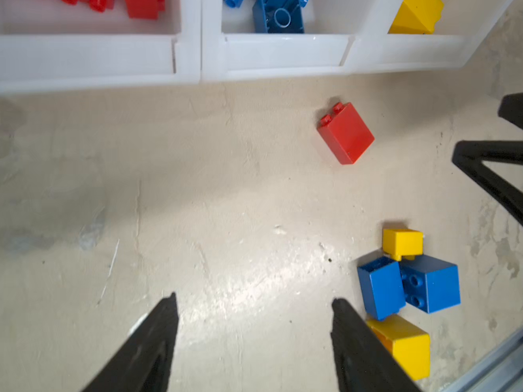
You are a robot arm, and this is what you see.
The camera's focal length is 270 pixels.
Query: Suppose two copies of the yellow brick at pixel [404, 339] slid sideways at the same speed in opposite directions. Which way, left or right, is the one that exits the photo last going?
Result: left
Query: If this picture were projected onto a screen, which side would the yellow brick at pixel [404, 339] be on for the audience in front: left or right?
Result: right
